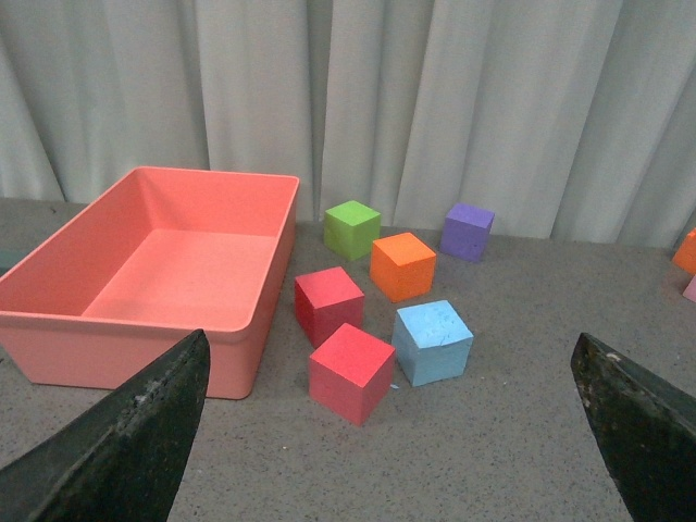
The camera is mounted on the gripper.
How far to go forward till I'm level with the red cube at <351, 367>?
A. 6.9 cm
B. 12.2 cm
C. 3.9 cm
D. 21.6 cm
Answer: D
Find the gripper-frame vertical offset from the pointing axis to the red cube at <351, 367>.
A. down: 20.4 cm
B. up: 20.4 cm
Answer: A
